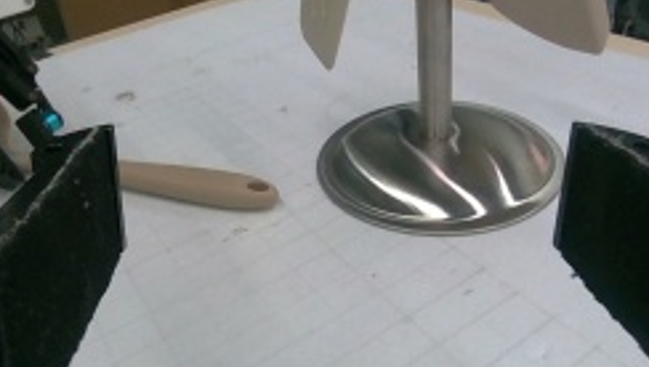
**How far does the point at (x=535, y=227) lie from the point of view of this shot, in centimeters? Just the number.**
31.0

**What is the depth value of the point at (x=99, y=224), in centimeters? Just the number.**
8.9

**What's the depth to the point at (x=347, y=51), in centimeters? Just the number.**
53.2

**Compared with the point at (x=235, y=128), is the point at (x=517, y=264) closer to the camera?**
yes

**Report the depth value at the point at (x=336, y=75). Measure in centimeters. Just the number.**
49.1

